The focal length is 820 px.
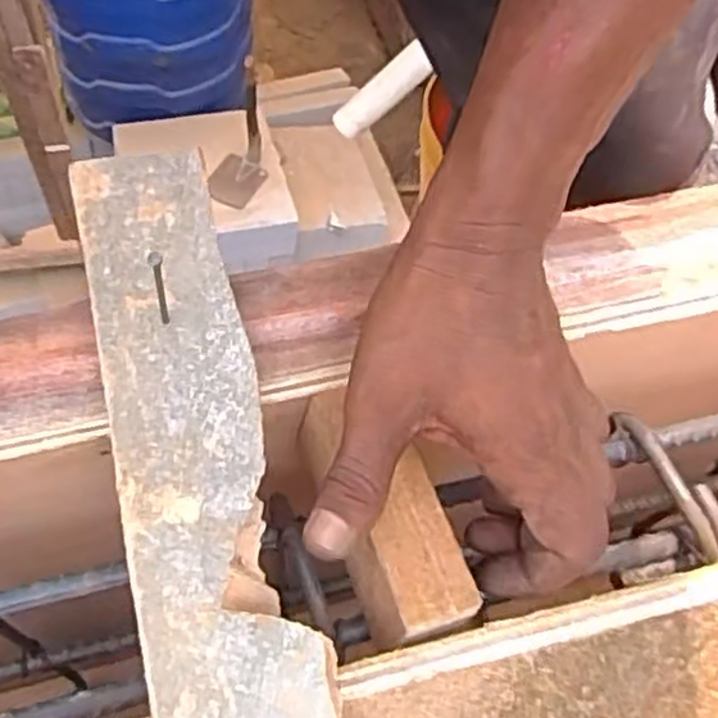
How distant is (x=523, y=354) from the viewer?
303mm

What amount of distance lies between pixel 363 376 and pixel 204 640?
107mm

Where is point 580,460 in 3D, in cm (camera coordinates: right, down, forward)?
(7.9, 3.8, 31.8)

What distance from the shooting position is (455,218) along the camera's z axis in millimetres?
294

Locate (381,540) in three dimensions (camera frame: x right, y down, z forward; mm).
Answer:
(6, 69, 315)

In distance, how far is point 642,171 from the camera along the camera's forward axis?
0.423 metres

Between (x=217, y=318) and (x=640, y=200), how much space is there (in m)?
0.228

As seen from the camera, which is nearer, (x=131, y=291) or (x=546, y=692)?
(x=546, y=692)

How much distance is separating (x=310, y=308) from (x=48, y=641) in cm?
27.0

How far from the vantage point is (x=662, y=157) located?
41.8 cm

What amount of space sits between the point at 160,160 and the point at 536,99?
0.173 metres

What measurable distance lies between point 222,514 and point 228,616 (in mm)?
36

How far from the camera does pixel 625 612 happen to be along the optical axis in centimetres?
32.4

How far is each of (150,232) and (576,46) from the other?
184 millimetres

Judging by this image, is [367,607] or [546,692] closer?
[546,692]

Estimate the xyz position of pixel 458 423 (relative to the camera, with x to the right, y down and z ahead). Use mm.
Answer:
(33, 23, 298)

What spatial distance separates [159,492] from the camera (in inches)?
11.69

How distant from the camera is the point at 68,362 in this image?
338mm

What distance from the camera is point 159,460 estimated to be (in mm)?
303

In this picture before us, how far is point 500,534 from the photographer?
34.8cm
